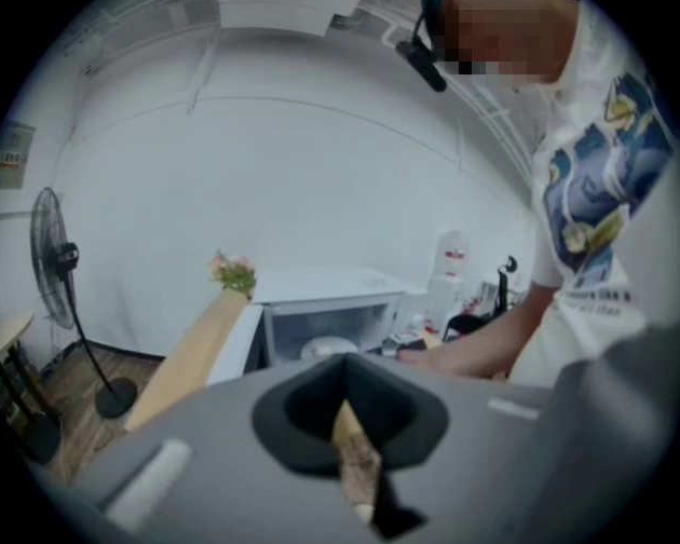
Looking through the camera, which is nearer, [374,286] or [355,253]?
[374,286]

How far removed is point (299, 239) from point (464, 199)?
1813 mm

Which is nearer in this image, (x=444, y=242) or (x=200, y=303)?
(x=200, y=303)

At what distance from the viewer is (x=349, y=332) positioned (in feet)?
1.770

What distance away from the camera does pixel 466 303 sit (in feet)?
5.403

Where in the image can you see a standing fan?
(55, 279)

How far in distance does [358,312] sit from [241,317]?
0.370 m

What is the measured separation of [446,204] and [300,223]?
1.409 metres

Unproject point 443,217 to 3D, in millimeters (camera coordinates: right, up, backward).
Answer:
(1008, 536, -1395)

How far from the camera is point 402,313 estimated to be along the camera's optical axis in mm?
395

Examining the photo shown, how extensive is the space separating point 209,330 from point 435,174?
1972 mm

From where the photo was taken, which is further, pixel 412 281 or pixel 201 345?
pixel 412 281

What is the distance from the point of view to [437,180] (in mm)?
1301

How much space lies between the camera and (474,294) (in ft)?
6.027

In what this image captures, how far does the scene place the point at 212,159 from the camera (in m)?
0.756

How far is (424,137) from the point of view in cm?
117.6

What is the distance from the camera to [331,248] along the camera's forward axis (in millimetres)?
1121

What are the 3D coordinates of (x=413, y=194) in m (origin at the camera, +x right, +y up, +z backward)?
(0.630, 0.661, -1.245)
